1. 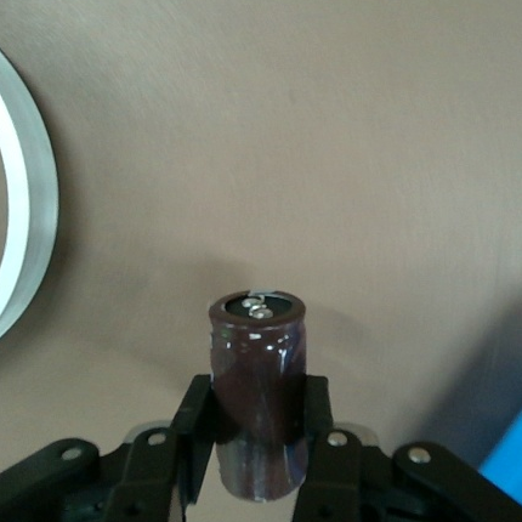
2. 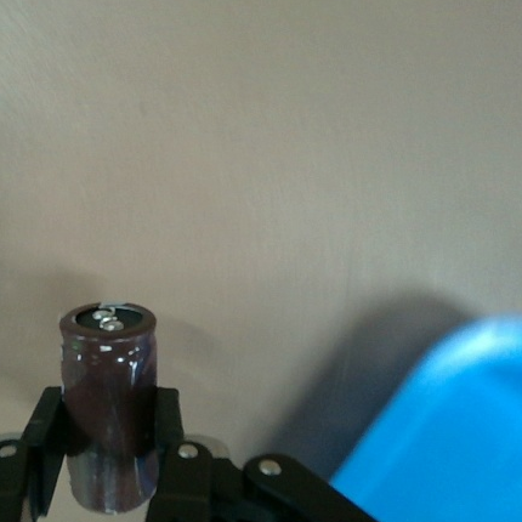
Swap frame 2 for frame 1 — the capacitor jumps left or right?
Right
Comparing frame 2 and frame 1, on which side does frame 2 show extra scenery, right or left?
Right
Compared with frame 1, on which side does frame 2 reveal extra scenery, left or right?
Right
